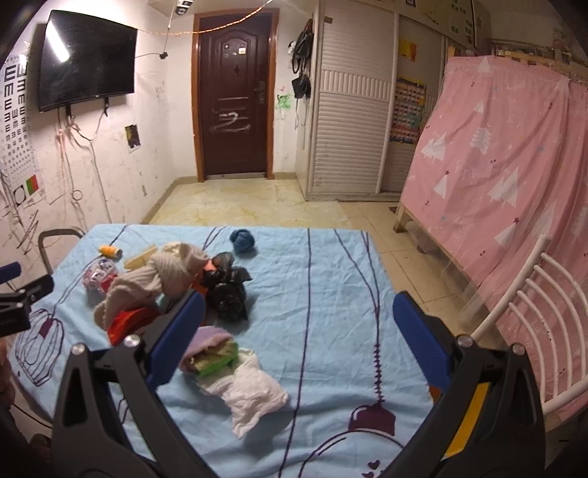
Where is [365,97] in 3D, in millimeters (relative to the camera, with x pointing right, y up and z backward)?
(584, 1159, -1649)

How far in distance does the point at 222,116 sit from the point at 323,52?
129.9 cm

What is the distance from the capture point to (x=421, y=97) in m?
1.71

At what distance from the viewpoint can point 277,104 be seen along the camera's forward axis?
6.996ft

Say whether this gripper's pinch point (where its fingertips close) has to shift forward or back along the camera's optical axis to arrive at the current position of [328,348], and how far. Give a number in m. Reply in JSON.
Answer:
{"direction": "forward", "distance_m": 0.080}

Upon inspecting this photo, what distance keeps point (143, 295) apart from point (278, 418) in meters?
0.17

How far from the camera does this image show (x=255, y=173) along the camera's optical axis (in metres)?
2.58

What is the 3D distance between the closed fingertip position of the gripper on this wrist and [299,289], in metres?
0.15

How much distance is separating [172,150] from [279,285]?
2.57 metres

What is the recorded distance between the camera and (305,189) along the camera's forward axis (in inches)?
84.59

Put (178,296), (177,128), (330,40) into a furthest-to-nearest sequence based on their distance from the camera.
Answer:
(177,128)
(330,40)
(178,296)

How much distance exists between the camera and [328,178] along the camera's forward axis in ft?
6.72

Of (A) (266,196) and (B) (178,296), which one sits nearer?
(B) (178,296)

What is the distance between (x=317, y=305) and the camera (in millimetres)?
258

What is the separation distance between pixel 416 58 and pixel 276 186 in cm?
203.2

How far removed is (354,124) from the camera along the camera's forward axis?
1782mm

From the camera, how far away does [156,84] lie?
4.960 feet

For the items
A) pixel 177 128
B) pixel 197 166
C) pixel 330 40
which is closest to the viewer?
pixel 330 40

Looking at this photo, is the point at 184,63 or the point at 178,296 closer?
the point at 178,296

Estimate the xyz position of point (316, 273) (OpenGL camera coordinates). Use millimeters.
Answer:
(25, -56, -302)

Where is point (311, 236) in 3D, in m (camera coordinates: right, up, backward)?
(0.023, -0.008, -0.368)

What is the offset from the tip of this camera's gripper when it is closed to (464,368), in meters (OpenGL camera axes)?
(0.054, -0.009, 0.080)

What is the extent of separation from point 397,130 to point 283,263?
211.3 centimetres

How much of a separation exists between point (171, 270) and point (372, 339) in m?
0.23

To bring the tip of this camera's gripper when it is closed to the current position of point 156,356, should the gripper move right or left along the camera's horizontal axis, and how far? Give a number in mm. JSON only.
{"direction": "left", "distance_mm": 51}

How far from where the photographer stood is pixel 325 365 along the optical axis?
0.19 metres
